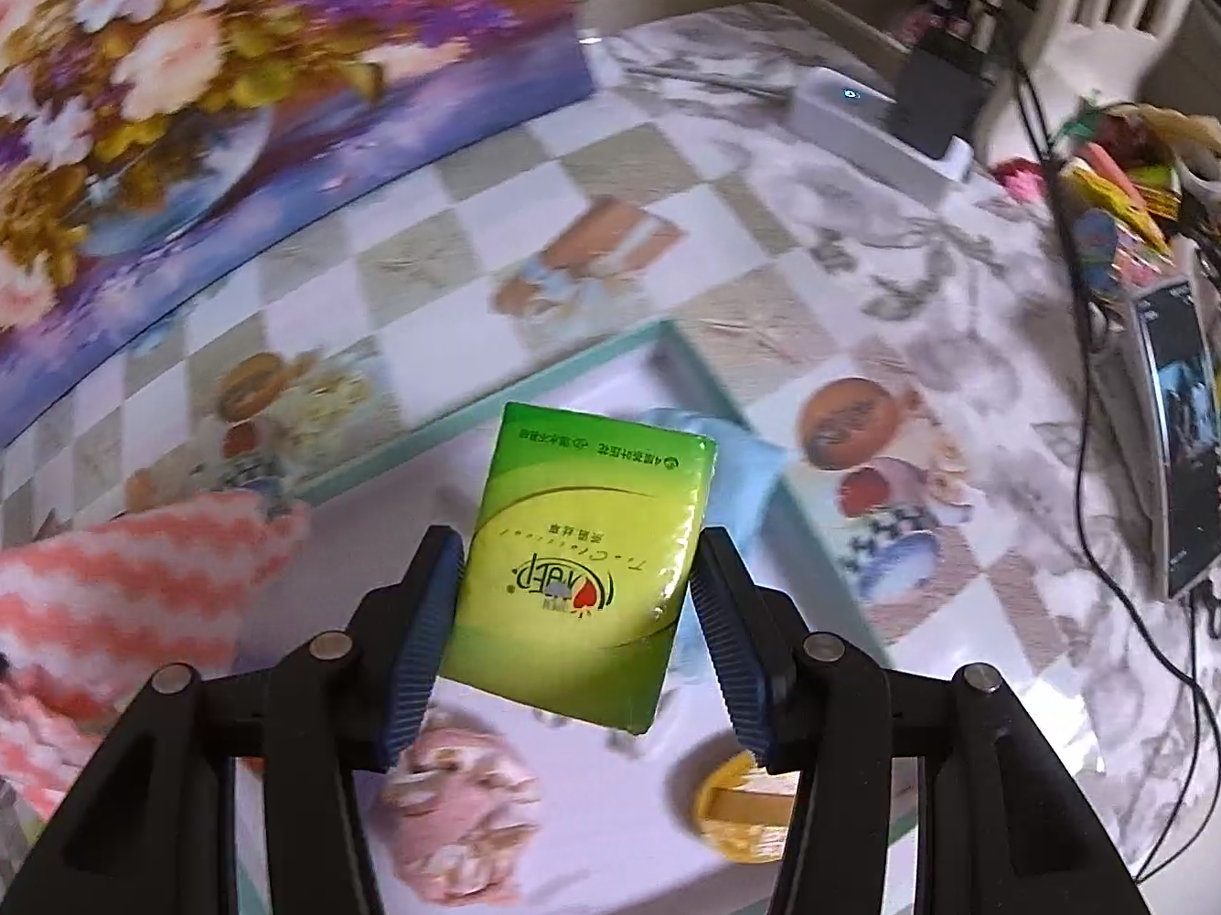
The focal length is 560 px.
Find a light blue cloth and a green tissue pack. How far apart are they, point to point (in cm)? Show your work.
Light blue cloth: pixel (734, 479), depth ~ 18.9 cm
Green tissue pack: pixel (583, 566), depth ~ 10.8 cm
Offset across the image ~ 5.5 cm
Depth offset = 18.9 - 10.8 = 8.1 cm
Straight-line distance = sqrt(offset across the image**2 + depth offset**2) = sqrt(5.5**2 + 8.1**2) = 9.8 cm
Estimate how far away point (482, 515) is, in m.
0.116
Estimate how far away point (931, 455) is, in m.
0.220
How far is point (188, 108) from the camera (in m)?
0.254
